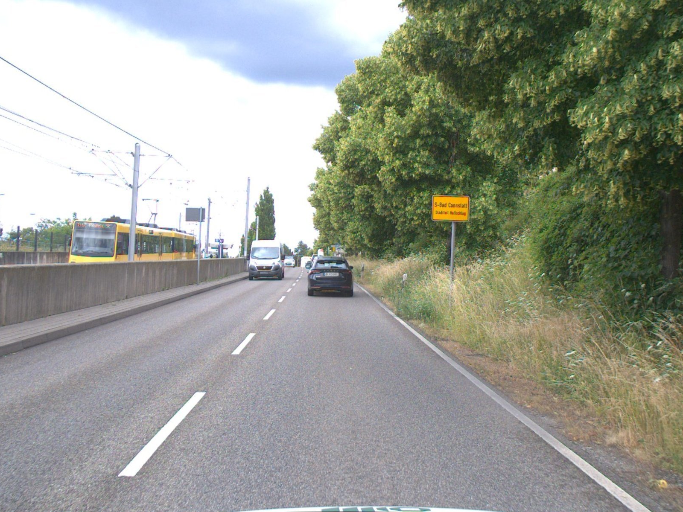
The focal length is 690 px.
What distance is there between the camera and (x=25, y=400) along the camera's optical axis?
284 inches

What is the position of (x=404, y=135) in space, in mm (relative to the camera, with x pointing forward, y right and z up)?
(22046, 1999, 3669)

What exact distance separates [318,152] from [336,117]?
224 cm

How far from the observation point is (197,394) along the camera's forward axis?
7.59 m

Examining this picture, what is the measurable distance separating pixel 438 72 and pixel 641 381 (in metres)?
5.03

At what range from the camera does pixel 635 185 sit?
756 centimetres

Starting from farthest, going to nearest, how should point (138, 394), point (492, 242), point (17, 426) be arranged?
point (492, 242), point (138, 394), point (17, 426)

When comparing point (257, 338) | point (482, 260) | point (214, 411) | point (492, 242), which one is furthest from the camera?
point (492, 242)

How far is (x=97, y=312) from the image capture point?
16.1m

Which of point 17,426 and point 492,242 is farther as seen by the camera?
point 492,242

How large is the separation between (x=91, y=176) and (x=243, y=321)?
25.0m

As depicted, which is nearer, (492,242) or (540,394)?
(540,394)

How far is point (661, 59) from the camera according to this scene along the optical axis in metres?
6.94

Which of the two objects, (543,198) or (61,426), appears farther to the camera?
(543,198)

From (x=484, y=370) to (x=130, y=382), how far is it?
15.5 feet

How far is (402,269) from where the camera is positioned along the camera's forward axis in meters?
27.7

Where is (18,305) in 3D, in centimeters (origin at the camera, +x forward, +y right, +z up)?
(1301, -610, -89)

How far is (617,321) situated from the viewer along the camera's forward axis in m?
9.15

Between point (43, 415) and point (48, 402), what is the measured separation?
469 mm

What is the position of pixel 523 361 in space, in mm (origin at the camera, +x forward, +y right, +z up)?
(9864, 2603, -1437)

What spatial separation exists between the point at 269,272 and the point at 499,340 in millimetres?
32519

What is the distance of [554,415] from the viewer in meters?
7.00

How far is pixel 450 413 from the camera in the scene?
6.85 meters
